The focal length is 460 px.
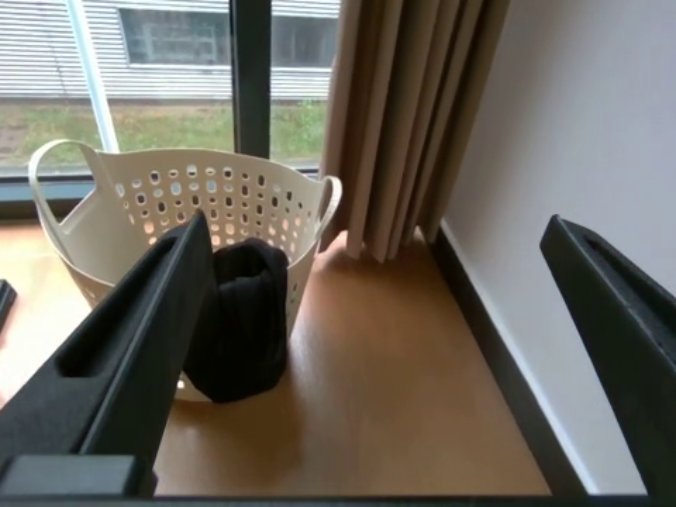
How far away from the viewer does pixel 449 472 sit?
797 millimetres

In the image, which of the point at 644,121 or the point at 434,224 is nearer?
the point at 644,121

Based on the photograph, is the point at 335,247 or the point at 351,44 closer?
the point at 351,44

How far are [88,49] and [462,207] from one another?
3.000 ft

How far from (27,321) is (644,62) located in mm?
1157

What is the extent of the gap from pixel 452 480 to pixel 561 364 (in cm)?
28.3

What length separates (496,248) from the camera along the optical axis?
3.180 ft

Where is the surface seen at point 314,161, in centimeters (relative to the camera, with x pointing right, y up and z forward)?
(-6.4, 26.1, 129.3)

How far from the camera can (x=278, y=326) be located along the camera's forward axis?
1.982 ft

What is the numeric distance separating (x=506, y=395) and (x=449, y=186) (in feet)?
1.573

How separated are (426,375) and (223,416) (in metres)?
0.410

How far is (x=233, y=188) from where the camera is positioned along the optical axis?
0.926 meters

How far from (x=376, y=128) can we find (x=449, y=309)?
0.464 metres

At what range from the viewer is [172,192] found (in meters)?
0.898

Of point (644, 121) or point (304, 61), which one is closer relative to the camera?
point (644, 121)

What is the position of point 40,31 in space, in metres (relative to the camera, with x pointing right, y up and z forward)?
(-0.628, 0.469, 0.959)

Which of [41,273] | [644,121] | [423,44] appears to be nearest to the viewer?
[644,121]

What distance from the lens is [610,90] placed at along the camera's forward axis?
659 mm

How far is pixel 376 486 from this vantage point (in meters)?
0.762

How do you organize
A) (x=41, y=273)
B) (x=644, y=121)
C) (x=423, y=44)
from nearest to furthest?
(x=644, y=121) → (x=423, y=44) → (x=41, y=273)

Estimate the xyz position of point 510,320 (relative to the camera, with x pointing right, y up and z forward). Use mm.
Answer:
(361, -140, 943)

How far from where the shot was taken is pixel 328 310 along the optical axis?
1038 millimetres

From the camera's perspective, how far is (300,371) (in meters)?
0.913
